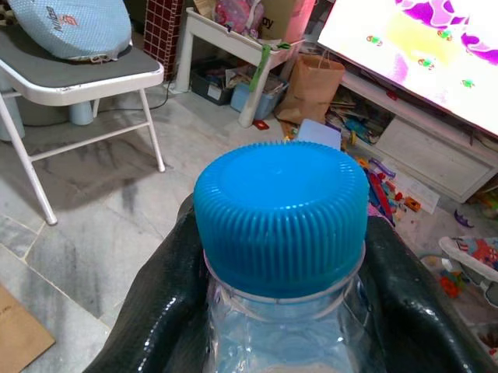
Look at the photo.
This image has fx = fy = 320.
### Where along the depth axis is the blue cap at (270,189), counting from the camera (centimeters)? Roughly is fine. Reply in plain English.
Looking through the camera, the blue cap at (270,189) is about 6 cm away.

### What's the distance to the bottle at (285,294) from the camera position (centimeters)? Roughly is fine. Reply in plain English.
In camera coordinates, the bottle at (285,294) has a depth of 6 cm.

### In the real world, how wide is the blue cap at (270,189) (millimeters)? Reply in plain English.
The real width of the blue cap at (270,189) is roughly 34 mm.

